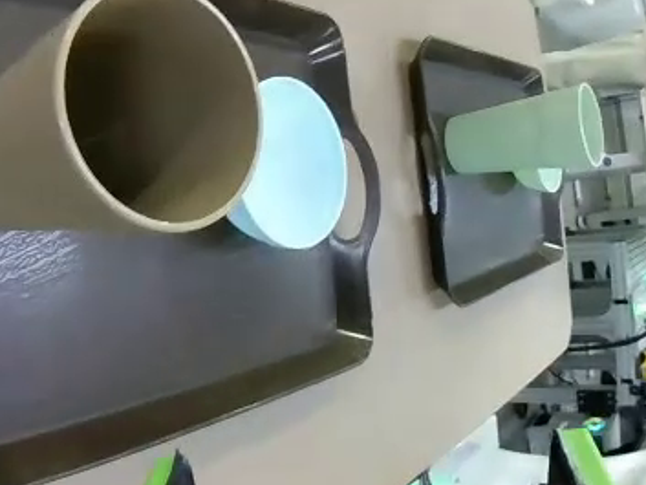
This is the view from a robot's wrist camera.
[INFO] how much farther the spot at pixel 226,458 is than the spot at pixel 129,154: 156mm
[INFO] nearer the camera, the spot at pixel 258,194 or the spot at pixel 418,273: the spot at pixel 258,194
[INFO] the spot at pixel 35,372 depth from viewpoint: 333mm
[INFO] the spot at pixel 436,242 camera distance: 665mm
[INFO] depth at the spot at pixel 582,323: 2403mm
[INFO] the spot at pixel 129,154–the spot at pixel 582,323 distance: 2402mm
